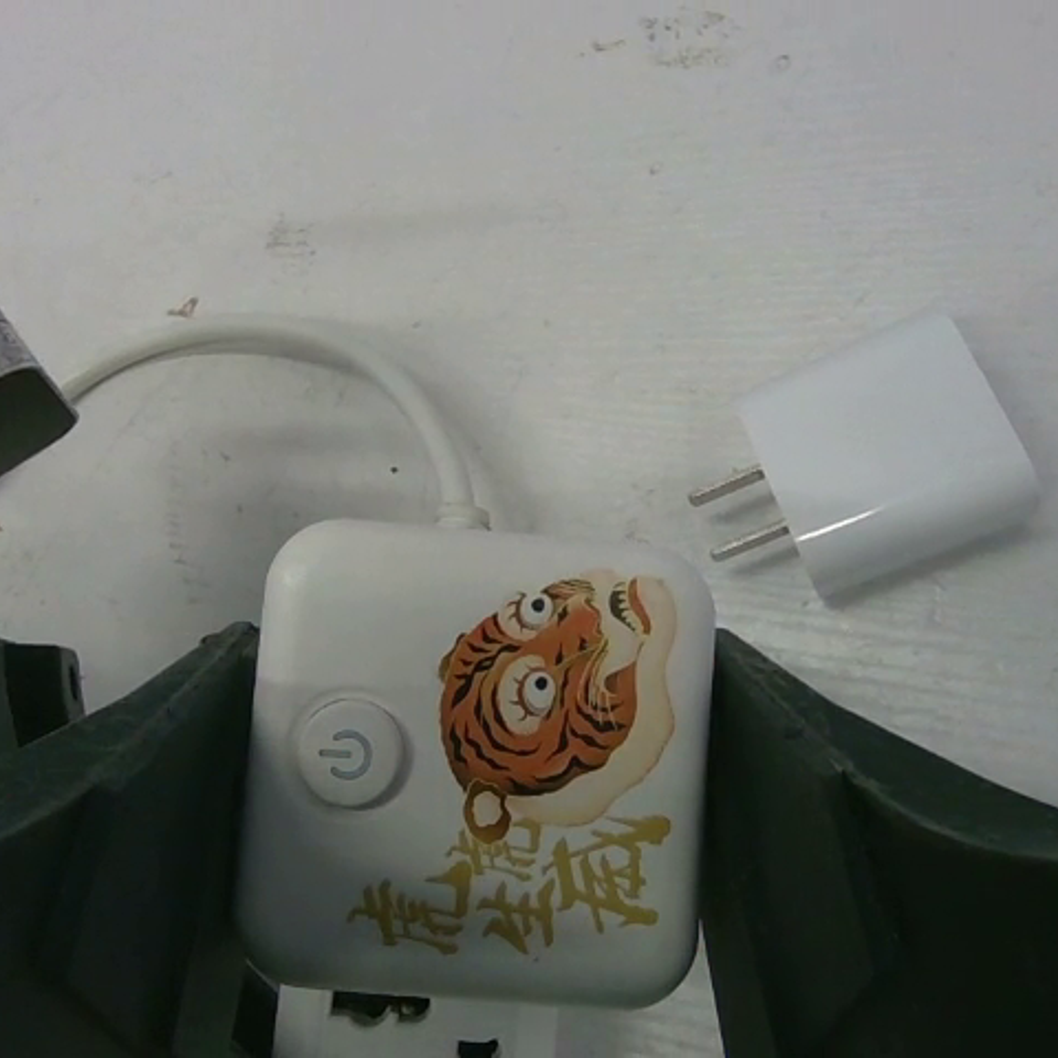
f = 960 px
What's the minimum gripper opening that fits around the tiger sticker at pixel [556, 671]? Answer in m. 0.026 metres
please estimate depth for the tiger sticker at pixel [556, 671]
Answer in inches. 4.3 inches
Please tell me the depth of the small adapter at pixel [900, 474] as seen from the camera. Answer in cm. 17.0 centimetres
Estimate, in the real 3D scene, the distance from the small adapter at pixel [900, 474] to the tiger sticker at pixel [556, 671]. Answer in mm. 92 millimetres
